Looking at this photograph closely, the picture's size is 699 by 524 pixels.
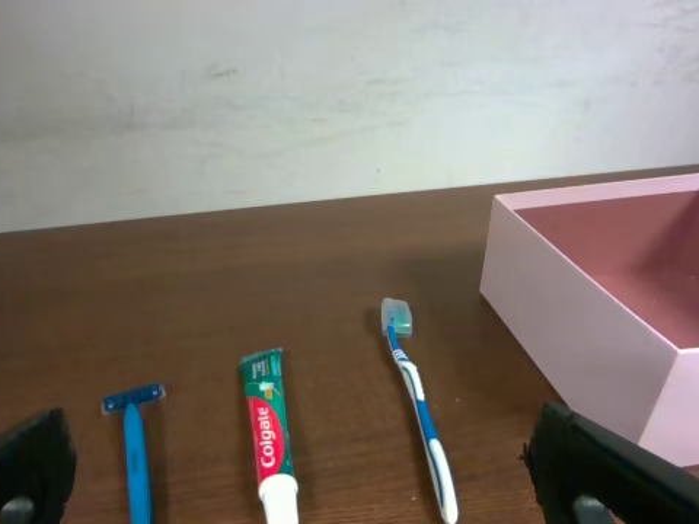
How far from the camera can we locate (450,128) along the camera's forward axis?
61.7cm

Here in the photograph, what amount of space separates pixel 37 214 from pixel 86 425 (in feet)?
1.341

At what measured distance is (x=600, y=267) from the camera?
0.441m

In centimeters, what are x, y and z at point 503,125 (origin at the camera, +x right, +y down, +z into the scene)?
(19.5, -17.5, 62.5)

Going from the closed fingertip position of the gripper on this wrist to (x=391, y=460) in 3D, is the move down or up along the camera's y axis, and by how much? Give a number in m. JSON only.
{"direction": "down", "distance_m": 0.083}

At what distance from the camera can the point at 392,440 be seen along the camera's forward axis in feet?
0.961

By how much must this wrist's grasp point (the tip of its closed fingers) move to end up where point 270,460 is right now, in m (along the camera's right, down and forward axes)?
(-0.033, 0.074, 0.158)

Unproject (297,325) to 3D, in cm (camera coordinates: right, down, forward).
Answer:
(-4.4, 5.3, 39.4)

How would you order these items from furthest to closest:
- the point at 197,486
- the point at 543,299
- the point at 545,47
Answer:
1. the point at 545,47
2. the point at 543,299
3. the point at 197,486

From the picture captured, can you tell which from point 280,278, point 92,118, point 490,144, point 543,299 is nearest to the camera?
point 543,299

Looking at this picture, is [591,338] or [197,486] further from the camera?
[591,338]

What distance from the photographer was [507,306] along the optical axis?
38.8cm

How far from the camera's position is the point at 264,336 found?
0.381 meters

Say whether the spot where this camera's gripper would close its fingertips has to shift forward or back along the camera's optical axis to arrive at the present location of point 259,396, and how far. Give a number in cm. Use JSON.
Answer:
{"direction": "forward", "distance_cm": 19.8}

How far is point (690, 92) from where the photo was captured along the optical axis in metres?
0.637

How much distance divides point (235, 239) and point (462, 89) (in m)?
0.332

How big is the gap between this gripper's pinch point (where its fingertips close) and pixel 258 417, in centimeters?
19.7

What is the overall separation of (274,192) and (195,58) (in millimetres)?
188

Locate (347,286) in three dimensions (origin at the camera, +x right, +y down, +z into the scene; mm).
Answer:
(-3, 22, 443)

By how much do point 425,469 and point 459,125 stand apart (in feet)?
1.506

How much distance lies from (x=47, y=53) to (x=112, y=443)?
450 mm

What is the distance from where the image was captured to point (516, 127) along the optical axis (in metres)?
0.628

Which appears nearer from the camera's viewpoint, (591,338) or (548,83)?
(591,338)

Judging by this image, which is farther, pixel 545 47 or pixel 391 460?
pixel 545 47

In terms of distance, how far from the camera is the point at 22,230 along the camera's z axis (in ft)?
1.924

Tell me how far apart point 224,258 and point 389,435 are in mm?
278

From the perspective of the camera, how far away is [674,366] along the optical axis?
236 millimetres
